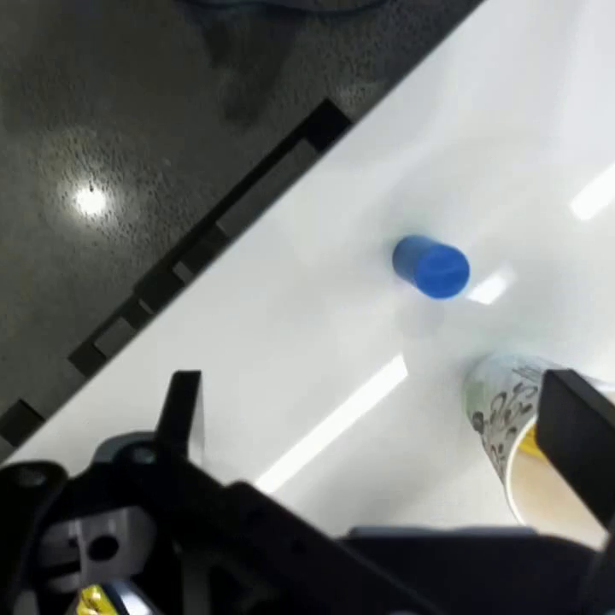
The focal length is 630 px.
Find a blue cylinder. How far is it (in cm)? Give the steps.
Position in the image: (432, 266)
Endpoints: (420, 292), (439, 242)
Size in pixels = √((439 - 420)² + (292 - 242)²) = 53 px
Real size ≈ 2.8 cm
Depth = focal length · real size / size in pixels = 630 · 2.8 / 53 = 33.3 cm
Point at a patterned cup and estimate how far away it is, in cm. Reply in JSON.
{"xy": [506, 409], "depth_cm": 32.3}
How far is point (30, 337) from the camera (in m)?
1.304
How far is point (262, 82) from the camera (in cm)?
118.7
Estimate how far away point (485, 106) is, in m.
0.371
